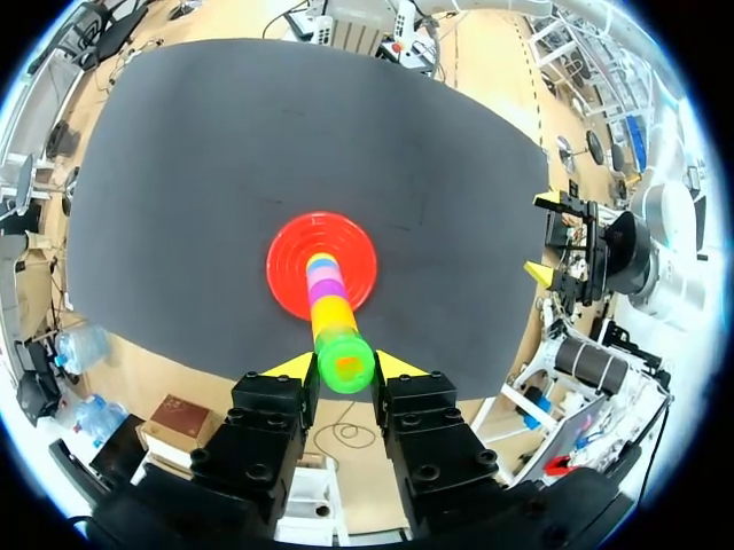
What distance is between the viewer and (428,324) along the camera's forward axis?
428 millimetres

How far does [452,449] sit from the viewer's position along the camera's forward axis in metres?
0.054

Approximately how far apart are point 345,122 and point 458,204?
250mm

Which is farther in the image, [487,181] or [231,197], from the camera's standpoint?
[487,181]

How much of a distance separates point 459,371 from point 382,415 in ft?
1.507

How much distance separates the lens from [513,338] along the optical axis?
1.574 feet

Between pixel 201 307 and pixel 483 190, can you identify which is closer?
pixel 201 307

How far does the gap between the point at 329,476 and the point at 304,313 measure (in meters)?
1.326

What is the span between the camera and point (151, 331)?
1.138ft

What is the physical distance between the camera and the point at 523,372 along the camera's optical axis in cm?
145.7

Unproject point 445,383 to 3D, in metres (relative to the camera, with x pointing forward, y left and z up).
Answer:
(0.085, -0.037, -0.047)

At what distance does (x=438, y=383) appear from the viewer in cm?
8.6

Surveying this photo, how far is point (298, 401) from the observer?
78 mm

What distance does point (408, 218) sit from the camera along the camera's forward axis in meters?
0.398

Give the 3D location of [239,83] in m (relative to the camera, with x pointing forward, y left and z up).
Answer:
(0.320, 0.217, 0.350)

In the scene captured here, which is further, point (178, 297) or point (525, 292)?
point (525, 292)

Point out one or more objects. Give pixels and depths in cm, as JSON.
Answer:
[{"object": "green cylinder", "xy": [348, 361], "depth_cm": 10.6}]

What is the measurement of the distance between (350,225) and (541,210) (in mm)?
474
